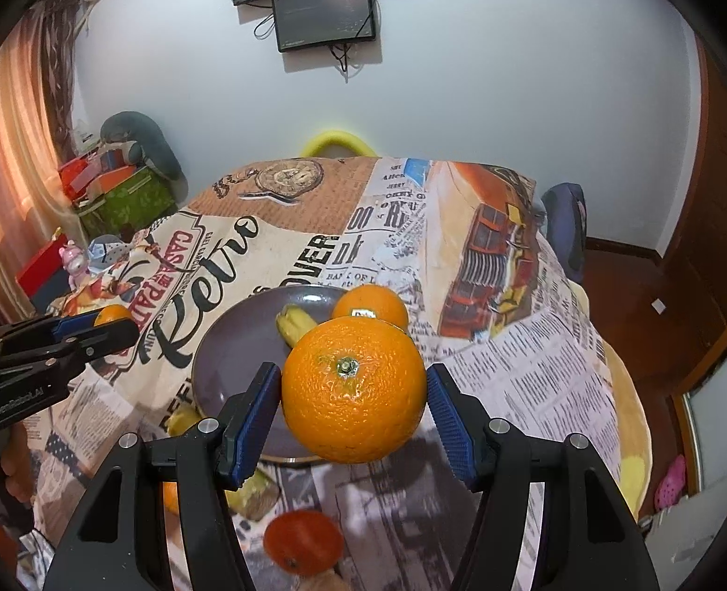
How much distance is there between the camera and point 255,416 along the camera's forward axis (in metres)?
0.079

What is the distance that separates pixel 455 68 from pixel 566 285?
1054 mm

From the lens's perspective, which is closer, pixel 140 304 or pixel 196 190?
pixel 140 304

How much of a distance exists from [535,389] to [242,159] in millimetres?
1479

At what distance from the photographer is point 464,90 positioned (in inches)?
36.29

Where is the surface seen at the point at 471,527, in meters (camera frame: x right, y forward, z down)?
(0.078, 0.143, 0.161)

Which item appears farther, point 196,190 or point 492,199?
point 196,190

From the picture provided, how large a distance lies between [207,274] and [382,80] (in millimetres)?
1082

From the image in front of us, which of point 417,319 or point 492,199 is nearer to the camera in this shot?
point 417,319

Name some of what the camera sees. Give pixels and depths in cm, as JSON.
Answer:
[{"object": "red round fruit", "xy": [304, 541], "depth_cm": 11.9}]

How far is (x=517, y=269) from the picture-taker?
0.326 meters

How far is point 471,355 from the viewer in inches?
9.85

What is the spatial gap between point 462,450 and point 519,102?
136.5 cm

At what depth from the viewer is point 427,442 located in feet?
0.643

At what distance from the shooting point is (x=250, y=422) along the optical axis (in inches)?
2.95

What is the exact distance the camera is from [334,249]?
39.3 centimetres

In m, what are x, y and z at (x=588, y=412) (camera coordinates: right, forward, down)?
(0.209, 0.190, 0.106)

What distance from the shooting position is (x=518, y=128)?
0.984 metres
